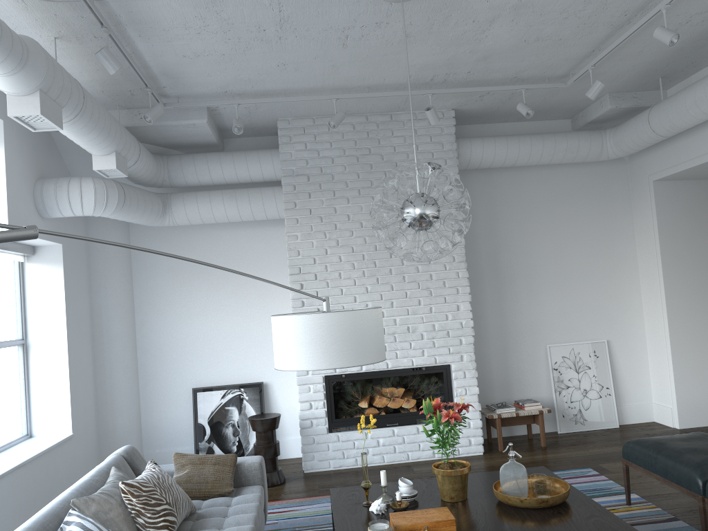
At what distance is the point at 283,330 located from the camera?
87.8 inches

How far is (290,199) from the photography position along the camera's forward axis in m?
5.59

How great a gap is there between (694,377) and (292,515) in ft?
13.7

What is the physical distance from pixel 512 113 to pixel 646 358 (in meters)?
2.90

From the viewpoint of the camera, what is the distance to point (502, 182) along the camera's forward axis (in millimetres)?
6387

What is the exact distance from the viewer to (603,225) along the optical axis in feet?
21.1

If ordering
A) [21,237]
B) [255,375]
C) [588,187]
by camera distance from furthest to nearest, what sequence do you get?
1. [588,187]
2. [255,375]
3. [21,237]

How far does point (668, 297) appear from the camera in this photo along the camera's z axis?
19.8ft

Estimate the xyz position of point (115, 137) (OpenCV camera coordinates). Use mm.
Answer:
(-1687, -908, 4342)

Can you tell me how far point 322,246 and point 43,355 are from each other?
2508mm

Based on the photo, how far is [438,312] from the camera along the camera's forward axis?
223 inches

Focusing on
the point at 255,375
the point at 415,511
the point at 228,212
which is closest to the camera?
the point at 415,511

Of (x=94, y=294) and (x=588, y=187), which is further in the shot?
(x=588, y=187)

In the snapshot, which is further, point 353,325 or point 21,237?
point 353,325

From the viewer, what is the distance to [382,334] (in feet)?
7.61

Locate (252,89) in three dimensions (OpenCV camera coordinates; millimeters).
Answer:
(-802, -1393, 4854)

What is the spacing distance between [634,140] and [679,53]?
0.96m

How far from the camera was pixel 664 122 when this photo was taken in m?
5.12

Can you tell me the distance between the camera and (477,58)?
458 centimetres

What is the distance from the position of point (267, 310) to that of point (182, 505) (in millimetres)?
3053

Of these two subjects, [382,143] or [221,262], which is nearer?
[382,143]

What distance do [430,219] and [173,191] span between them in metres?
3.72

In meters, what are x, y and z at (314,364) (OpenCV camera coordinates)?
(-0.14, 0.35, 2.16)
